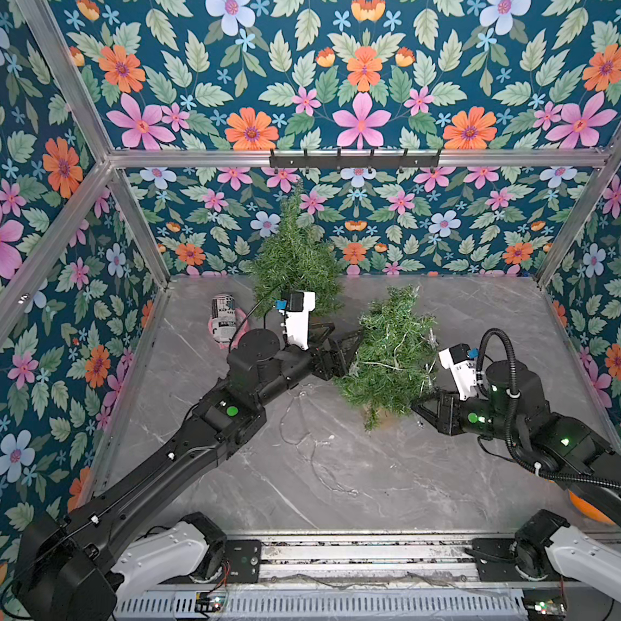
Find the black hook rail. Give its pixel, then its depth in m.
(371, 161), 0.933 m
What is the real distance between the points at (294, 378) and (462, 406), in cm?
27.3
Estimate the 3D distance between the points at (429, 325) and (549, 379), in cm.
50.9
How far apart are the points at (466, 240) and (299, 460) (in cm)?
76.7
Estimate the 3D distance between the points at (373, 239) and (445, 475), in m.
0.65
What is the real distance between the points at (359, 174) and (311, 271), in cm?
33.1
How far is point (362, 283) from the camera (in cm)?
123.3
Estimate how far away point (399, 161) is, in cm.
93.5
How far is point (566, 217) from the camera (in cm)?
109.7
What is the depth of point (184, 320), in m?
1.14
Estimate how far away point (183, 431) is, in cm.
51.5
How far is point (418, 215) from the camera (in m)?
1.10
